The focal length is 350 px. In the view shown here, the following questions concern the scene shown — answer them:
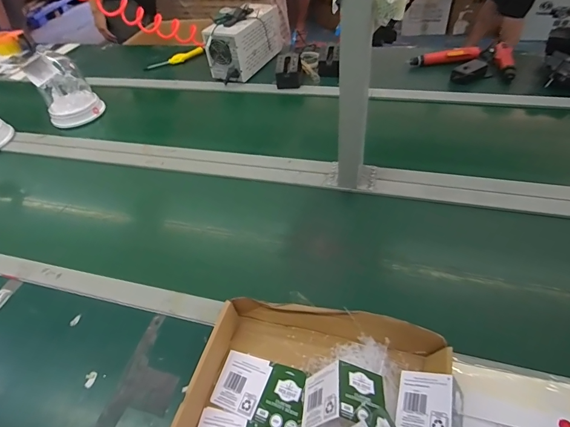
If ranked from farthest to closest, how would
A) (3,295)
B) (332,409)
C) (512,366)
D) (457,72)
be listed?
(457,72)
(3,295)
(512,366)
(332,409)

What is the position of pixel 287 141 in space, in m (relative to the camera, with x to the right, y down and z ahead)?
(0.007, -0.226, 1.094)

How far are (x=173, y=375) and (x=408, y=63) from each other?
3.414 ft

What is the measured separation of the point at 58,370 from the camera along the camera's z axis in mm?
540

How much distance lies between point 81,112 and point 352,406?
1081mm

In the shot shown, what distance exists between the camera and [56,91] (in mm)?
1068

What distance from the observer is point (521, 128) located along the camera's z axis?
1138mm

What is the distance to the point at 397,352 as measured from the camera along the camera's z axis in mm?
487

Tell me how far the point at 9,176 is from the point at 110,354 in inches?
33.97

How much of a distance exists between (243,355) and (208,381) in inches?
2.32

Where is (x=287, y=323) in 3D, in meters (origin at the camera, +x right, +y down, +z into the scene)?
(0.005, 0.168, 0.535)

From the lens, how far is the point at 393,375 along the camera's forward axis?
458 millimetres

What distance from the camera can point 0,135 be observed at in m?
1.01

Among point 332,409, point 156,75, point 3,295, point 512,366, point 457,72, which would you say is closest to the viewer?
point 332,409

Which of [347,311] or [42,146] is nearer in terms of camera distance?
[347,311]

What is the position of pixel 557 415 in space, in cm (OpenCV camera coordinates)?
(32.9, 24.4, 42.2)

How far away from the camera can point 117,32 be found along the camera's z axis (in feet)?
5.79

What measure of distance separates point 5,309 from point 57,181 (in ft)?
1.86

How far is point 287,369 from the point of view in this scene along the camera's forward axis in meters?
0.49

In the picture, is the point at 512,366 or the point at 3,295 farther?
the point at 3,295

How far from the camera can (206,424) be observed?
0.46 m

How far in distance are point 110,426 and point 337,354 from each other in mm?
319

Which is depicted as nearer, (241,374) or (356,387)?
(356,387)
